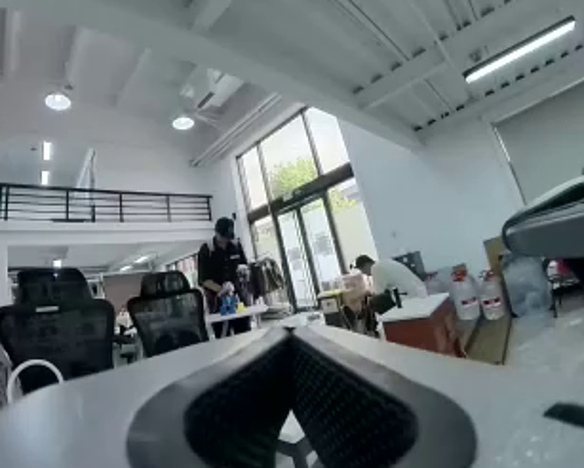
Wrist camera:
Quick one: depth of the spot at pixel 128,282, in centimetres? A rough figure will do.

Around 678 cm.

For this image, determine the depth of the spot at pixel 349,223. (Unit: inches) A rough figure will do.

Roughly 226 in.

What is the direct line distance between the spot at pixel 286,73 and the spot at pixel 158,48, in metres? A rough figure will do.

0.95 m or so.

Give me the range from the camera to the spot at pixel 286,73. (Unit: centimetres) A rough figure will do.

I'd estimate 193 cm.

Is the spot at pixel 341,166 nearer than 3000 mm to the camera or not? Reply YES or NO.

NO

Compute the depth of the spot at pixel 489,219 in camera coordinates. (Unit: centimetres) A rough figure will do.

Looks like 378 cm.

